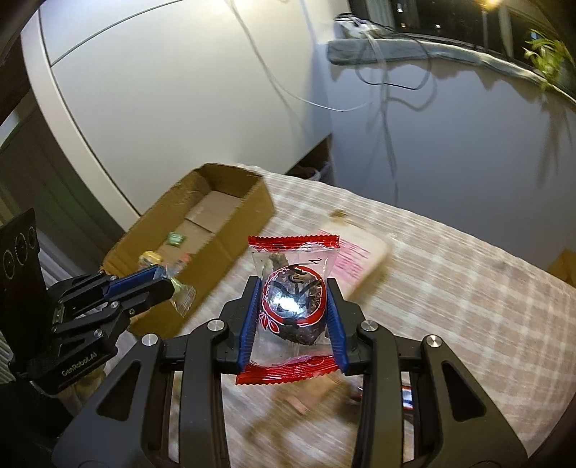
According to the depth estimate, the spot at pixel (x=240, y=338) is 7.2 cm from the camera.
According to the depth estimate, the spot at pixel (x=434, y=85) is 37.1 cm from the camera.
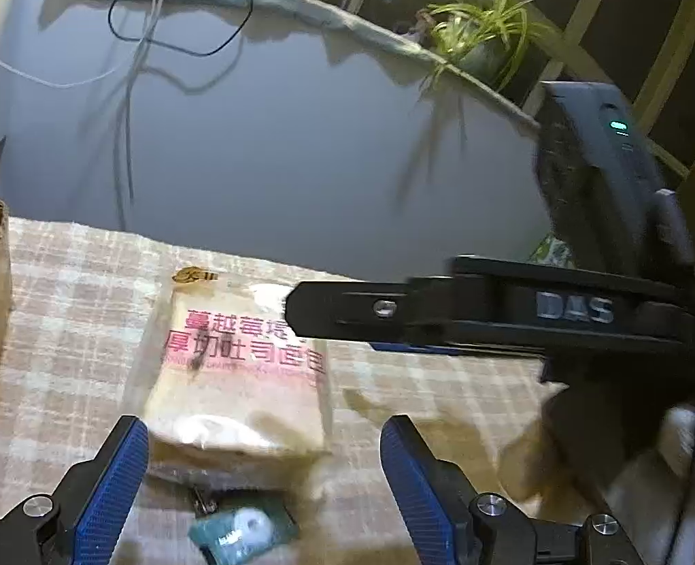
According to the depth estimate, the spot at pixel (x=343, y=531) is 18.1 cm from the camera.
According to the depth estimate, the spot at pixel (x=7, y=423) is 13.2 cm from the camera.
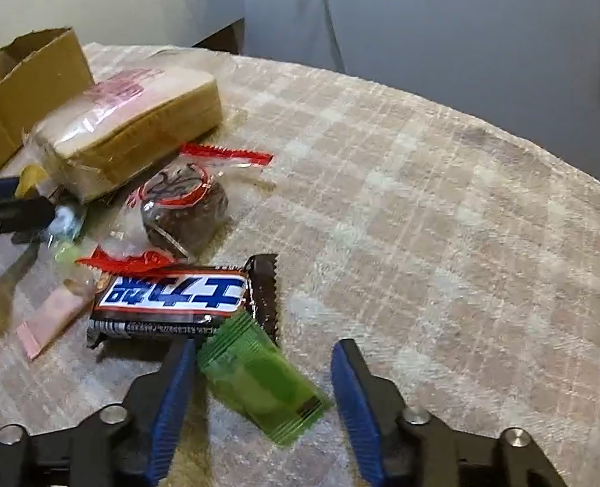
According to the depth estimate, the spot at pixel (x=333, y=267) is 14.8 cm from the camera.
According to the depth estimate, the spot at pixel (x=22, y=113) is 20.9 cm from the camera.
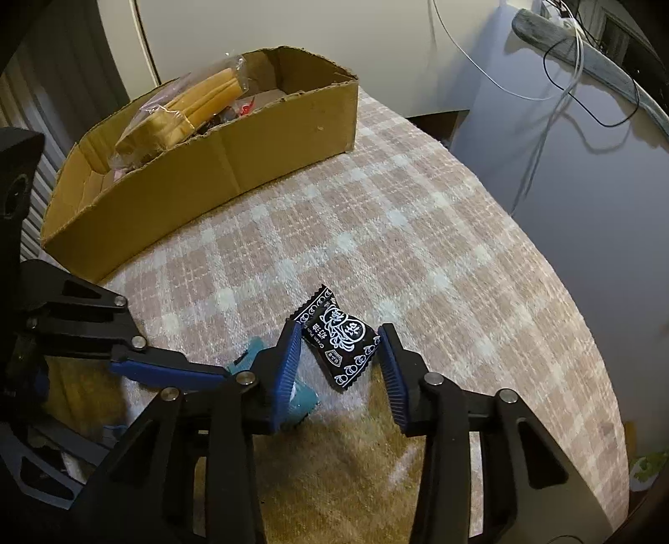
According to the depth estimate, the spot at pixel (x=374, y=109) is 22.5 cm from the camera.
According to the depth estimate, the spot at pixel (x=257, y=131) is 13.1 cm from the camera.
